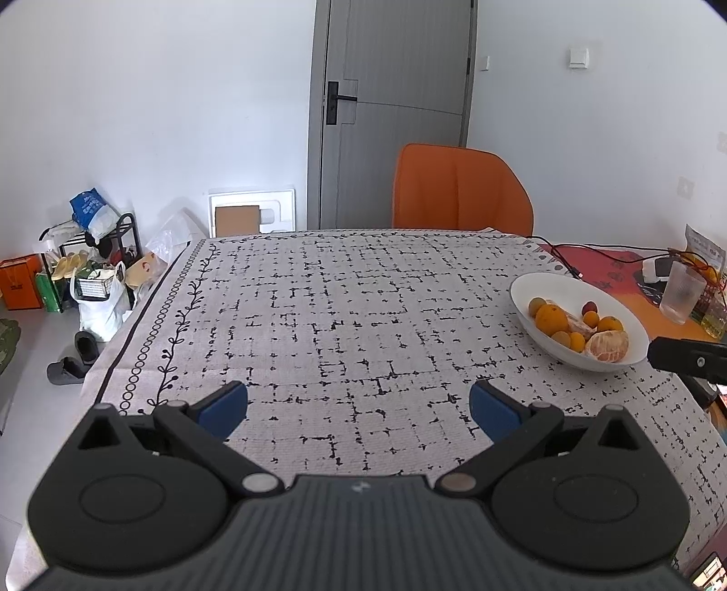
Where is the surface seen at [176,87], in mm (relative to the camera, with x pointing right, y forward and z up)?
(-947, 1277, 1102)

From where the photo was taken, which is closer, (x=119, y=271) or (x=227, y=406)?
(x=227, y=406)

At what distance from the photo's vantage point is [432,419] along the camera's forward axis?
26.5cm

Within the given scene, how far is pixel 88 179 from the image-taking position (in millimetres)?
1362

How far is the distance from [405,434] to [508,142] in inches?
61.26

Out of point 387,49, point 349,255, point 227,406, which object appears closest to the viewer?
point 227,406

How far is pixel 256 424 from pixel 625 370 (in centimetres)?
41.6

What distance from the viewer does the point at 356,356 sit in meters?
0.328

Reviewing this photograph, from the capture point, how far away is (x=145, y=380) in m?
0.268

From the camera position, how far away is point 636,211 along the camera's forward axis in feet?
2.487

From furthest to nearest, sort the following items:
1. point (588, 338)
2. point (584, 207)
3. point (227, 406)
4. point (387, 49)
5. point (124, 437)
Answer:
point (387, 49), point (584, 207), point (588, 338), point (227, 406), point (124, 437)

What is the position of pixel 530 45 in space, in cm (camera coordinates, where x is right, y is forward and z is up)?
(74.9, 102.0, 113.8)

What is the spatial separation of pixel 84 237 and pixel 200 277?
161.6 cm

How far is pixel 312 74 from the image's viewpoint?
4.577 ft

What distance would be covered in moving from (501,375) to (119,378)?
37.8 cm

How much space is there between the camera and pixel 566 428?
7.7 cm

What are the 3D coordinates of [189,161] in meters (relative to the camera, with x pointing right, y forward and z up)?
(-0.902, 1.504, 0.745)

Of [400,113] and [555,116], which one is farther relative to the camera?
[400,113]

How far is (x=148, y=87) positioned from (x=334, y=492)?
1.978m

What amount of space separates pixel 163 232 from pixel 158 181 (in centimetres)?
33.7

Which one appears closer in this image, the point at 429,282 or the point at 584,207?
the point at 429,282

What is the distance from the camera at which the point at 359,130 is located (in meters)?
1.603

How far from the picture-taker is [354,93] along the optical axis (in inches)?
58.82
